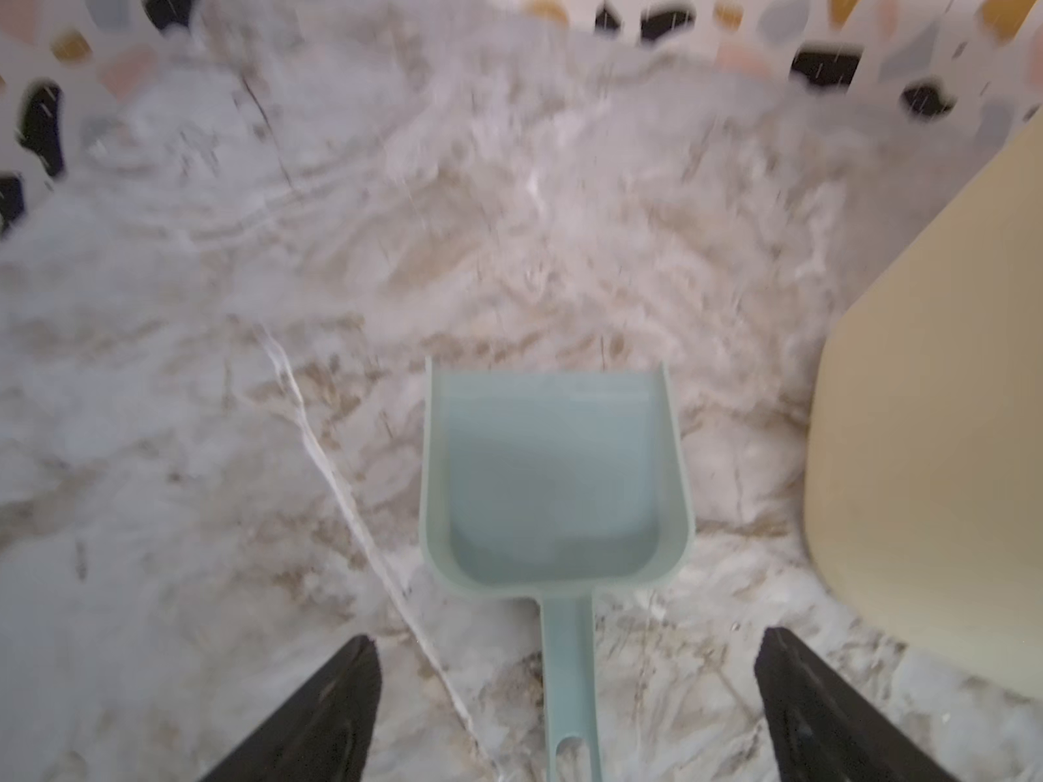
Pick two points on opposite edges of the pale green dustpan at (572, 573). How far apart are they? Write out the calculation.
Real size ≈ 10.8 cm
Endpoints: (436, 570), (667, 576)
Size in the image = √((667 − 436)² + (576 − 570)²) = 231 px
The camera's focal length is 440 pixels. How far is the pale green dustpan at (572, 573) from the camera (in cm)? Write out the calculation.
Depth = focal length × real size ÷ size in the image = 440 × 10.8 ÷ 231 = 20.6 cm
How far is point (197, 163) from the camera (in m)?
0.274
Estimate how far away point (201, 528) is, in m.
0.196
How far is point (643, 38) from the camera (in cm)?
39.9
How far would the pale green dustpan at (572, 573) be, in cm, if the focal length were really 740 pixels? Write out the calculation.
Depth = focal length × real size ÷ size in the image = 740 × 10.8 ÷ 231 = 34.6 cm
